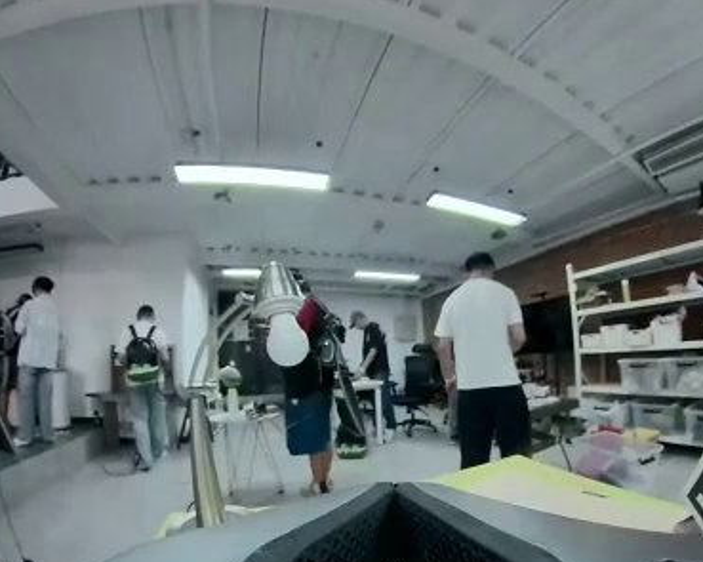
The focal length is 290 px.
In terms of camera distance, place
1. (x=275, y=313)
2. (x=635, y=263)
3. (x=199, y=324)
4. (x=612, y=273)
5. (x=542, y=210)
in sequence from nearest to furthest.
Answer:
(x=275, y=313) < (x=635, y=263) < (x=612, y=273) < (x=542, y=210) < (x=199, y=324)

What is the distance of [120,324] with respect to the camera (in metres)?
3.357

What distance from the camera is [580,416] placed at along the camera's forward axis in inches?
92.32

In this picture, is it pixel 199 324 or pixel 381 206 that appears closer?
pixel 381 206

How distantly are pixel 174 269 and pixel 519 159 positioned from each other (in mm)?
4341

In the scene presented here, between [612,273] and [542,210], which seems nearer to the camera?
[612,273]

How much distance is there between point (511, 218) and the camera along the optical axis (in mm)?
2917

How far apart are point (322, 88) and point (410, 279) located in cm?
391.8

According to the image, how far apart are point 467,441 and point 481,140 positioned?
245.2 cm

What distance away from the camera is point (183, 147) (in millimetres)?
2376

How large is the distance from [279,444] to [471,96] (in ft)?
12.653

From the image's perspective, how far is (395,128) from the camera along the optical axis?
2.330m

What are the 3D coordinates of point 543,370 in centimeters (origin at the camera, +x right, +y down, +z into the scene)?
(263.8, 114.5, 329.6)

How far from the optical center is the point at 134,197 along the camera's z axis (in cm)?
292.7

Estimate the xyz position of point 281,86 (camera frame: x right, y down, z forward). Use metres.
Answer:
(-0.507, -1.373, 1.917)

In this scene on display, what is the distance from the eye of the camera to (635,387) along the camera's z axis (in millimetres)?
1798

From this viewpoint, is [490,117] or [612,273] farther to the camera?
[612,273]

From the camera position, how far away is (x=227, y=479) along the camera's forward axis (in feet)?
6.970

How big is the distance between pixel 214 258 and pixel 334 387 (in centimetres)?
385.4

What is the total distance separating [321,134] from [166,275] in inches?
112.09

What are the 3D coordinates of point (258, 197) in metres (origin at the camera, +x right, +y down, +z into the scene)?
(-1.055, -0.966, 3.290)

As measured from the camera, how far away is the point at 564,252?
3.511 m

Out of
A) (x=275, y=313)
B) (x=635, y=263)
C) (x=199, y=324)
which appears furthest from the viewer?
(x=199, y=324)
